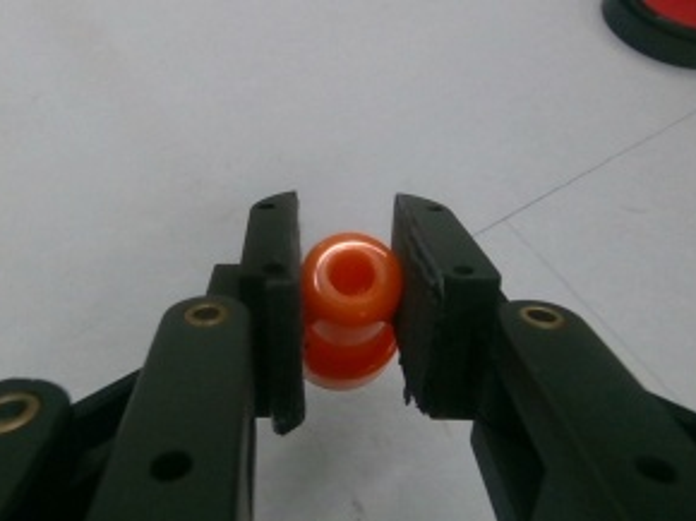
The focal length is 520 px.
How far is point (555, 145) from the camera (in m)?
0.19
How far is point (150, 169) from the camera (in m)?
0.18
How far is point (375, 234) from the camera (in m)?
0.17
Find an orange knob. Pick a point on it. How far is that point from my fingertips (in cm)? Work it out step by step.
Where the fingertips would meet: pixel (332, 265), depth ≈ 10.8 cm
Orange knob: pixel (349, 267), depth ≈ 10.5 cm
Forward = object depth - fingertip depth = 10.5 - 10.8 = -0.3 cm
Right of the fingertips ≈ 0.3 cm
Down from the fingertips ≈ 0.0 cm
Distance = sqrt(forward^2 + right^2 + down^2) = sqrt((-0.3)^2 + 0.3^2 + 0.0^2) = 0.4 cm
